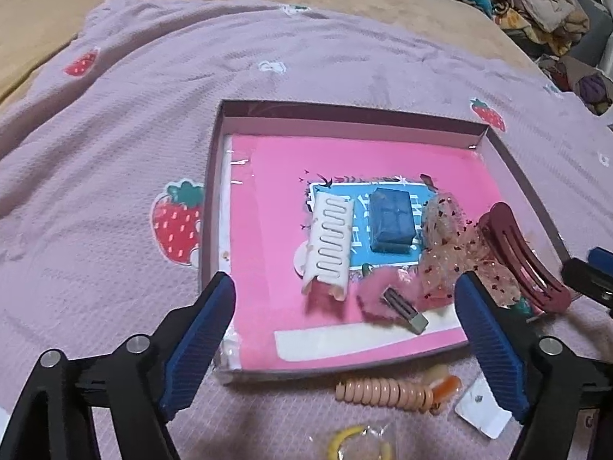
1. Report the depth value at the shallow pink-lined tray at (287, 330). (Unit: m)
0.202 m
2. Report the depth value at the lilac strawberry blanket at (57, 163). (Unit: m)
0.219 m
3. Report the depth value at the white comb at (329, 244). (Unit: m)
0.210 m
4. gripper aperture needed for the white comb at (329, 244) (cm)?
2.7 cm
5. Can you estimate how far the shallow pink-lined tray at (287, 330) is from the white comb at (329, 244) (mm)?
63 mm
